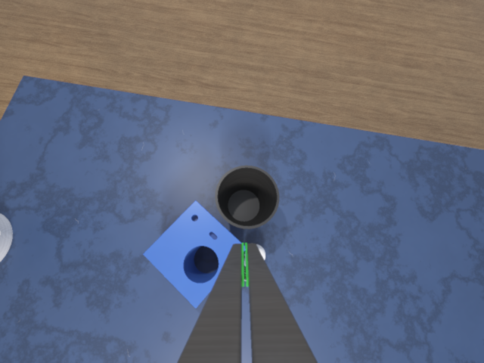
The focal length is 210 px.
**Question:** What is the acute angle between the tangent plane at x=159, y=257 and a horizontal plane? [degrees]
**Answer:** 0

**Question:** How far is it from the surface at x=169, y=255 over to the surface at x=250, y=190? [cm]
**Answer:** 14.8

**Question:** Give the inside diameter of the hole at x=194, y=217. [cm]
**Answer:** 0.8

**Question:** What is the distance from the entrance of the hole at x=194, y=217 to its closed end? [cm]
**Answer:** 1.0

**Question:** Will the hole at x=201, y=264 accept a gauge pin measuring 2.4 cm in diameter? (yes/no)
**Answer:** yes

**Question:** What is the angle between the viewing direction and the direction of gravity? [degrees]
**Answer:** 16

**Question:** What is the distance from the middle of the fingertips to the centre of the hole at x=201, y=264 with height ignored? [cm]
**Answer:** 4.7

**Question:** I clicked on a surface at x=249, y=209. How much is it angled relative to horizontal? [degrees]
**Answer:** 0

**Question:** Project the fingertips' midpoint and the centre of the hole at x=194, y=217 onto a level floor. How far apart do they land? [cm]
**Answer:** 6.1

